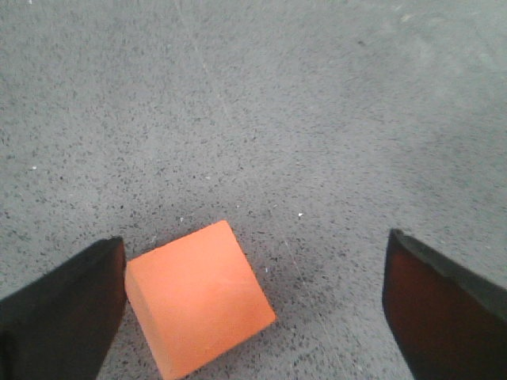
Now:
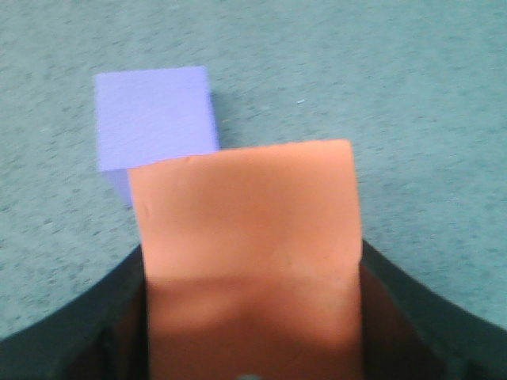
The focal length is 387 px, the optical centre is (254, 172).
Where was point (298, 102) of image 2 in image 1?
[25, 171]
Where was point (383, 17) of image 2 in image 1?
[123, 75]
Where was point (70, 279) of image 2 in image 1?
out of view
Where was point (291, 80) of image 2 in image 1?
[17, 147]
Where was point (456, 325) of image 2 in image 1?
on the gripper
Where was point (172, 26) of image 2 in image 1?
out of view
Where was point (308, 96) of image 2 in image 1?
[38, 163]
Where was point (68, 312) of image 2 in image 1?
on the gripper
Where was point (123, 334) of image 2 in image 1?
on the gripper
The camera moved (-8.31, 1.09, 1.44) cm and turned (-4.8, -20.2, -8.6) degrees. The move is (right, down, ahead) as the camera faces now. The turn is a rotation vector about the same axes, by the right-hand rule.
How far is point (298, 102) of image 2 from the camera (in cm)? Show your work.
Same point in image 1: (25, 171)
Lens distortion: small
Without the rotation = (25, 171) rotated by (4.8, 20.2, 8.6) degrees = (186, 120)
Disparity in x = 186 - 298 = -112 px
Pixels from centre = 186 - 254 = -68 px
Depth = (focal length * move right - pixels from centre * move ahead) / disparity = (387 * (-8.31) - (-68) * 1.44) / (-112) = (-3215.97 - (-97.92)) / (-112) = -3118.05 / (-112) = 27.8 cm
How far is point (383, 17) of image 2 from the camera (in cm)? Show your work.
Same point in image 1: (123, 75)
Lens distortion: small
Without the rotation = (123, 75) rotated by (4.8, 20.2, 8.6) degrees = (280, 37)
Disparity in x = 280 - 383 = -103 px
Pixels from centre = 280 - 254 = 26 px
Depth = (focal length * move right - pixels from centre * move ahead) / disparity = (387 * (-8.31) - 26 * 1.44) / (-103) = (-3215.97 - 37.44) / (-103) = -3253.41 / (-103) = 31.6 cm
